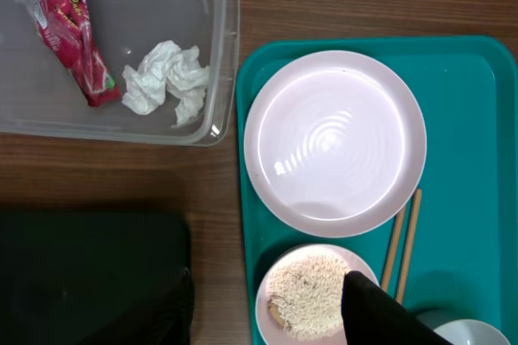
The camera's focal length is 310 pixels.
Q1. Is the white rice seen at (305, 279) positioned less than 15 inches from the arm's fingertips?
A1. yes

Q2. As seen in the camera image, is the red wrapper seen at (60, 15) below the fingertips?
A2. no

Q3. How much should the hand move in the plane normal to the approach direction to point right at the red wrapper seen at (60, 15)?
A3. left: 7.1 inches, up: 3.1 inches

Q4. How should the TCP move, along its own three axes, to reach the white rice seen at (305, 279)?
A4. right: 1.5 inches, down: 6.5 inches, forward: 6.6 inches

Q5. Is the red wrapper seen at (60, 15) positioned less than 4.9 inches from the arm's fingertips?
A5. no

